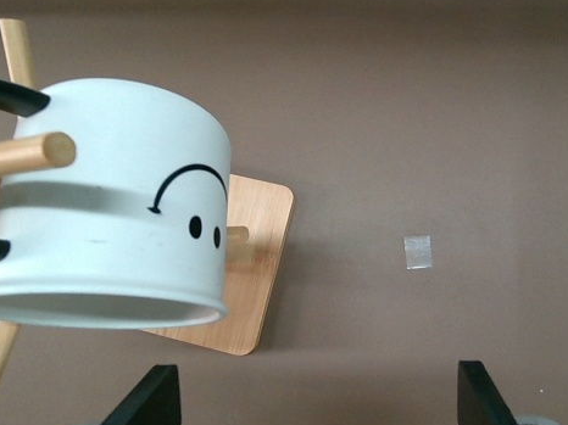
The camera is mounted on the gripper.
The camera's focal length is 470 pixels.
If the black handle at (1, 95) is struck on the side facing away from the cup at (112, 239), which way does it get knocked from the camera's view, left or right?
right

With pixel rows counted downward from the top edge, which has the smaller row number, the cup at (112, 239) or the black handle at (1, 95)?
the black handle

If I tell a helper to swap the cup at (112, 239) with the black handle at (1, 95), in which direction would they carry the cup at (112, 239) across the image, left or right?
left

